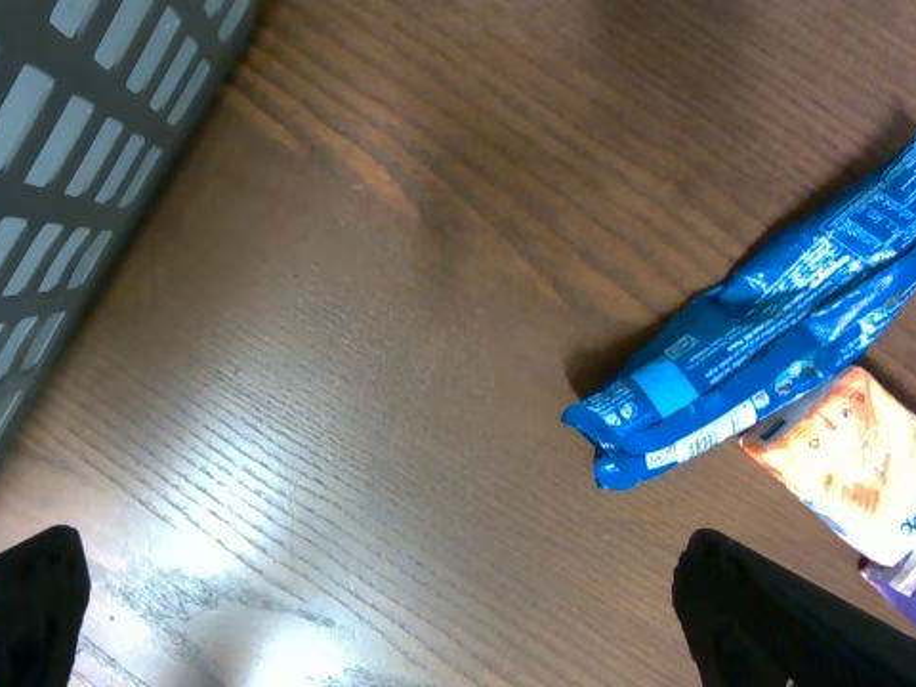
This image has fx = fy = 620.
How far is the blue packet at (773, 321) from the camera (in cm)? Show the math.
Physical size: about 5.7 cm
Opposite edges: (735, 269), (819, 382)
Size in the image = sqrt((819 - 735)^2 + (382 - 269)^2) = 141 px
Depth = focal length * physical size / size in the image = 620 * 5.7 / 141 = 25.1 cm
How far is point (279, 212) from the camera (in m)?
0.282
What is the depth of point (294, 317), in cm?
28.6
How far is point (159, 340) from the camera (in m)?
0.289
